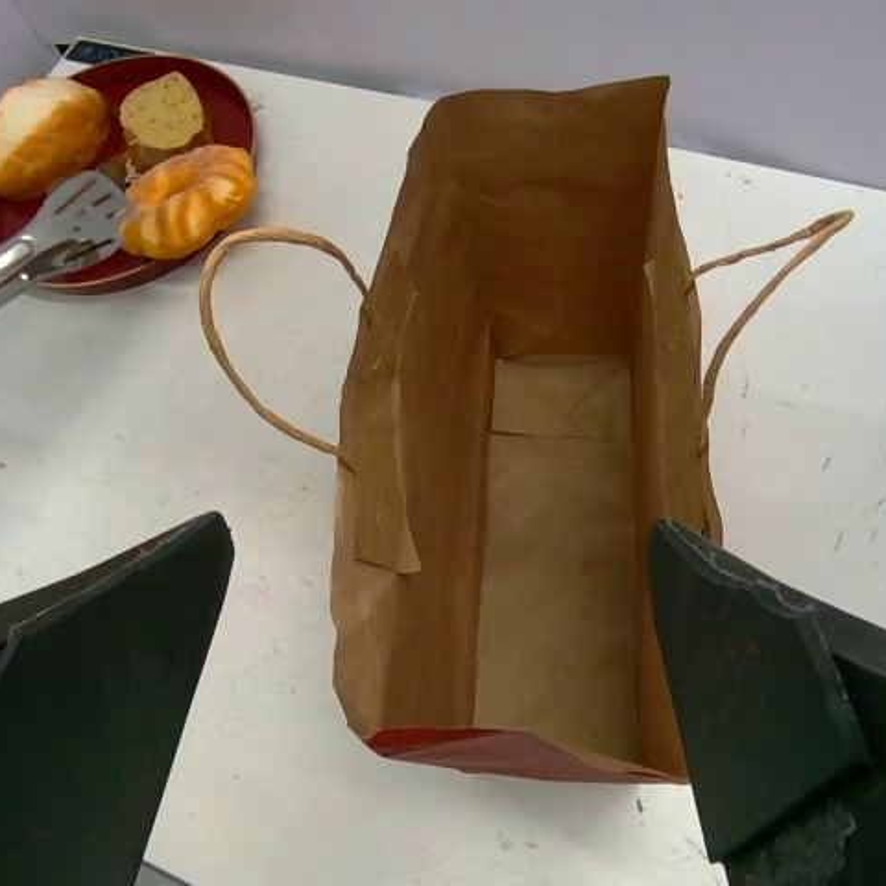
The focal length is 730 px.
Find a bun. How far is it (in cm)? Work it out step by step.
Position in the image: (48, 124)
Opposite edges: (16, 198), (70, 81)
Size in pixels = √((70 - 16)² + (198 - 81)²) = 129 px
True size ≈ 13.3 cm
Depth = focal length · true size / size in pixels = 730 · 13.3 / 129 = 75.3 cm
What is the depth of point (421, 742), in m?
0.24
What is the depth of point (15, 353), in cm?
66.7
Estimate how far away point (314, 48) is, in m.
0.74
